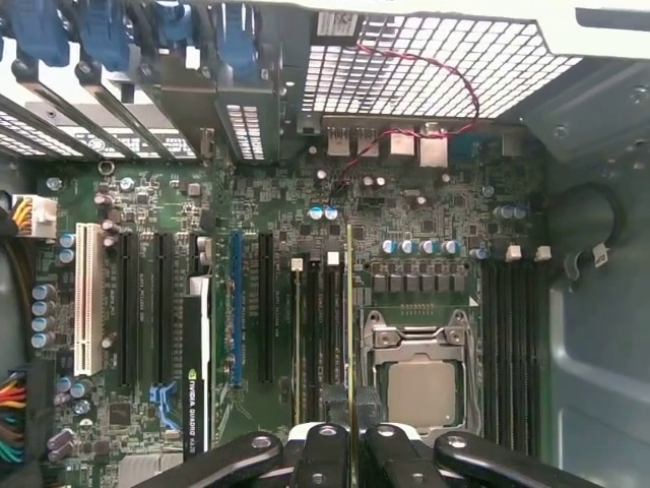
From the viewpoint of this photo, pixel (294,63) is 160 millimetres away.
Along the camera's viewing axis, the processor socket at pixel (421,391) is 249 millimetres out.
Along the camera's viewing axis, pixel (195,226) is 246 millimetres out.
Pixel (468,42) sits 141 millimetres from the camera.
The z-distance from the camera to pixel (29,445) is 209 millimetres.
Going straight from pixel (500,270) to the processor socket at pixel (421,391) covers 93 millimetres.
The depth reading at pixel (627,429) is 210 millimetres.
